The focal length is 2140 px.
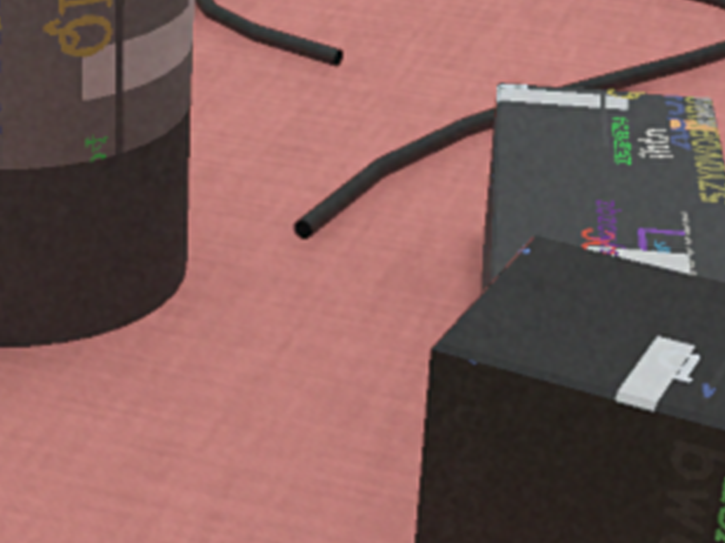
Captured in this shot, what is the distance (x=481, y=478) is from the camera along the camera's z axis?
0.269 m

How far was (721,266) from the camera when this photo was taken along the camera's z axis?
395 mm

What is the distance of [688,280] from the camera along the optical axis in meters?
0.282

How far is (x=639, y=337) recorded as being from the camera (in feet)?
0.879

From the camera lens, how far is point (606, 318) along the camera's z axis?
27.2cm

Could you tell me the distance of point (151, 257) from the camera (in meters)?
0.439

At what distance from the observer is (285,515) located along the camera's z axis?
382 mm
